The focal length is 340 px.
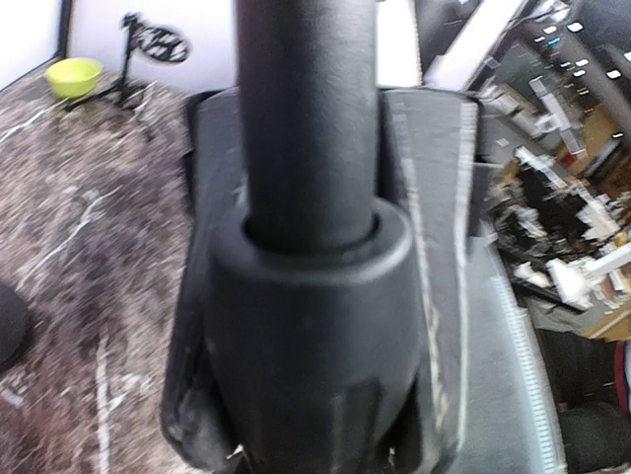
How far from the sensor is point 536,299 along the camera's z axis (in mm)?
742

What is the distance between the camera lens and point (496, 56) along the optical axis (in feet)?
2.067

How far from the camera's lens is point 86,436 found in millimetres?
235

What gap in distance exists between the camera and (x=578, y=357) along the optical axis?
66.5 cm

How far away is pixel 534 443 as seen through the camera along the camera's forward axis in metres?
0.429

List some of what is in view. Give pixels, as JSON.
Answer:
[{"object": "black pole", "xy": [306, 118]}]

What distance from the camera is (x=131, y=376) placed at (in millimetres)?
296

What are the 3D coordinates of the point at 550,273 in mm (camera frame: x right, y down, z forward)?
(731, 104, 834)

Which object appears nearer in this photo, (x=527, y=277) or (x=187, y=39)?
(x=187, y=39)

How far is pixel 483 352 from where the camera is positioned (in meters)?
0.528

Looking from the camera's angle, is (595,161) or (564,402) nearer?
(564,402)

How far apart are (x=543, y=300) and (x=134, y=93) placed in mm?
1121

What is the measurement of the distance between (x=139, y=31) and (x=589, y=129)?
5439mm

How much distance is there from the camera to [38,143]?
42.3cm

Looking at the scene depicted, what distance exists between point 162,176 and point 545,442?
824 mm

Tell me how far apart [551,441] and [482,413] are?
21.8cm

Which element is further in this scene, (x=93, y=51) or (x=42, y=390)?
(x=93, y=51)

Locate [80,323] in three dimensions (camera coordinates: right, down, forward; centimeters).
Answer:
(-24.7, 9.2, 30.3)
